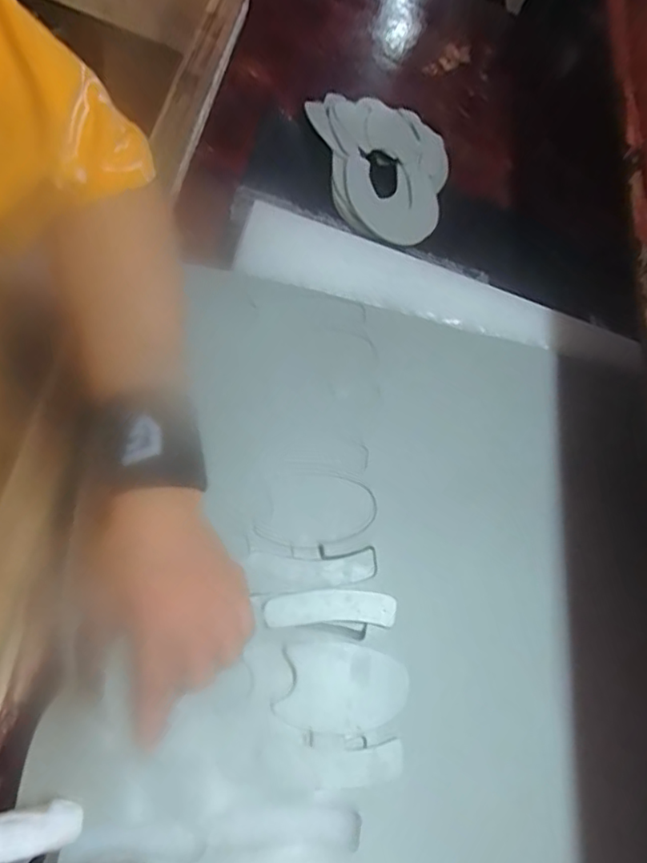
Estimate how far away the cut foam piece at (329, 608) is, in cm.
35.9
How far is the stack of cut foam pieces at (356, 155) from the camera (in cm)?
56.1
